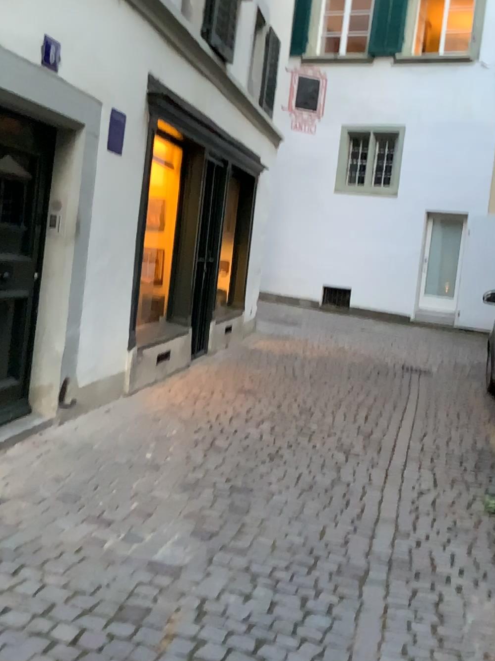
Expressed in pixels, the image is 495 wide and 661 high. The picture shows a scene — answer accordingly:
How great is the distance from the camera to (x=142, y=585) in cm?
296

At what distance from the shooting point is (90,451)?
15.0ft

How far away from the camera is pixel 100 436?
4906 millimetres

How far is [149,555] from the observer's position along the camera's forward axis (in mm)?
3240

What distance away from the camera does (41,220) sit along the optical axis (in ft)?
15.7

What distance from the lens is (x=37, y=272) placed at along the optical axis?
4.86 m

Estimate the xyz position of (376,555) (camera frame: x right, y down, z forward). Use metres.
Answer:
(0.57, 1.00, 3.57)

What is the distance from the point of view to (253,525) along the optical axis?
3.74 meters

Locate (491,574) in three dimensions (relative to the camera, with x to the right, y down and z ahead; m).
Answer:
(1.05, 1.04, 3.44)

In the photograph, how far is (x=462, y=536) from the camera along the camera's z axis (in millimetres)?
3871

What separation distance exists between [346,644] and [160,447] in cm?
230

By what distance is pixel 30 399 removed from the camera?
501 centimetres

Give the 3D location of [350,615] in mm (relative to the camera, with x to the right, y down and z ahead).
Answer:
(377, 1040, 2952)
